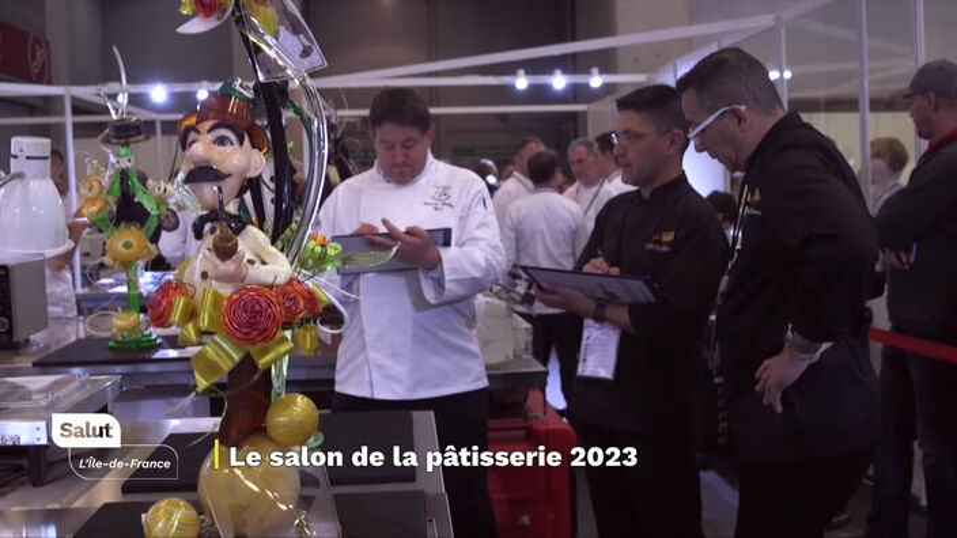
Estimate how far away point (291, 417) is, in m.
1.036
